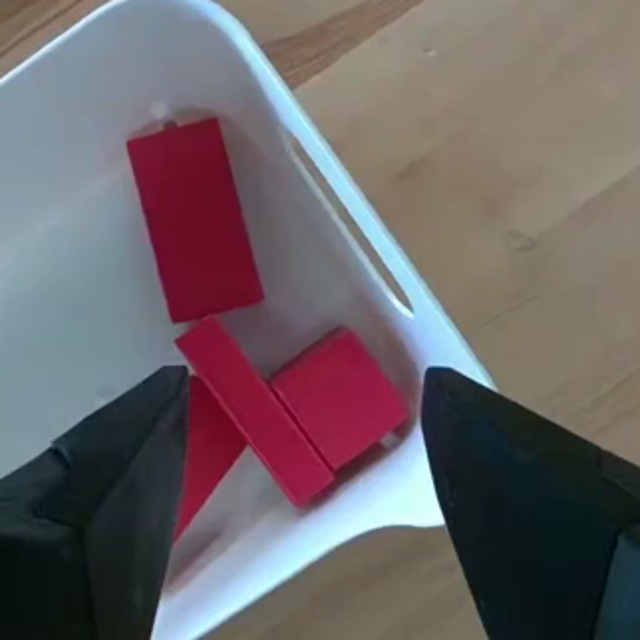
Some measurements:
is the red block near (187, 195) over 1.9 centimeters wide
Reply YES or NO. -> YES
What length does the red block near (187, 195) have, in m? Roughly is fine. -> 0.06 meters
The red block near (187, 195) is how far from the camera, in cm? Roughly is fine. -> 21 centimeters
